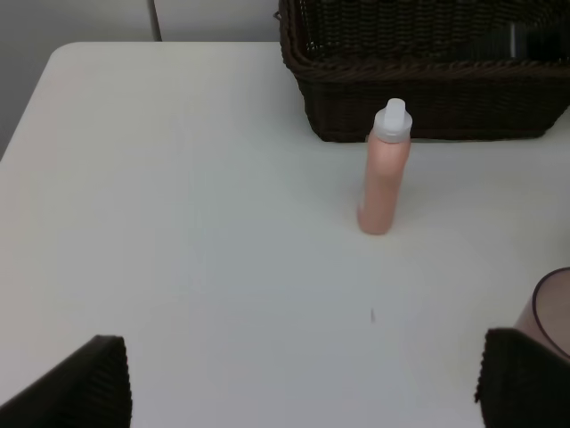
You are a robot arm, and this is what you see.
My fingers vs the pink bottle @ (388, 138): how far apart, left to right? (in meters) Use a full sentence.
The sideways correction needed to align the end effector with the pink bottle @ (388, 138) is 0.070m right.
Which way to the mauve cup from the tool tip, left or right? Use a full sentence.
The mauve cup lies to the gripper's right.
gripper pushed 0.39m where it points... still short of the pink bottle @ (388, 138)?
No.
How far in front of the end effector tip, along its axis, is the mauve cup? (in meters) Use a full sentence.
For the fingertips to be even with the mauve cup, the arm must advance 0.172m.
